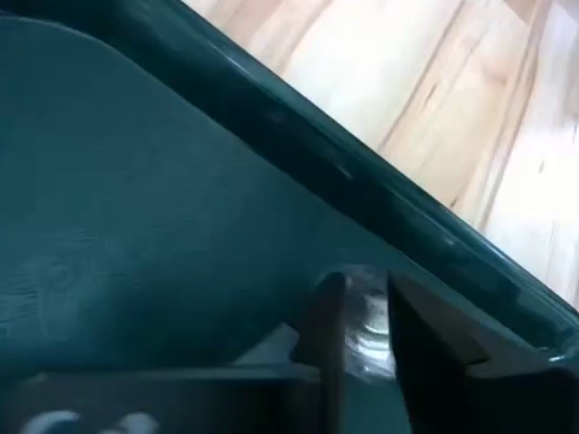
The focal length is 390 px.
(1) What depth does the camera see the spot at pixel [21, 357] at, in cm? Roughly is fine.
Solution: 12 cm.
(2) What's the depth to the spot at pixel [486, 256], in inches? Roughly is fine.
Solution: 6 in.
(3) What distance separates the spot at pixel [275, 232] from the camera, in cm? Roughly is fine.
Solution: 16 cm.
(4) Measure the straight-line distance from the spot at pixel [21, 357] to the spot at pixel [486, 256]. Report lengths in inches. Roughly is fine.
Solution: 7 in.
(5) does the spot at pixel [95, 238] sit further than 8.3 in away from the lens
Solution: No.
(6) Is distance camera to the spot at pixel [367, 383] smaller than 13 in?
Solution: Yes.
